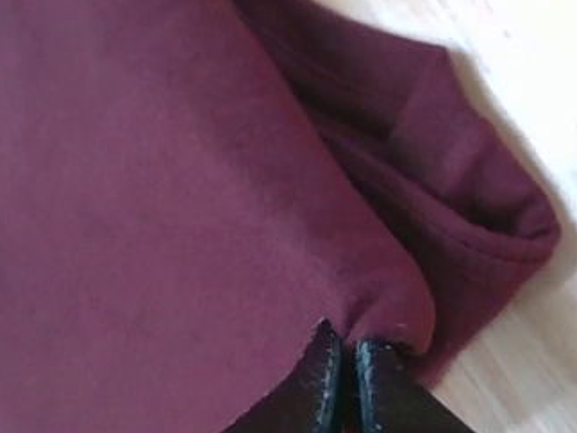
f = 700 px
[request] Please tell me the depth of the maroon cloth at x=113, y=161 as seen from the camera. Round it. It may not be in the frame, in which case answer can't see it.
[reply] 23 cm
[request] depth check: point x=492, y=390 beyond point x=52, y=115? True or false?
[reply] false
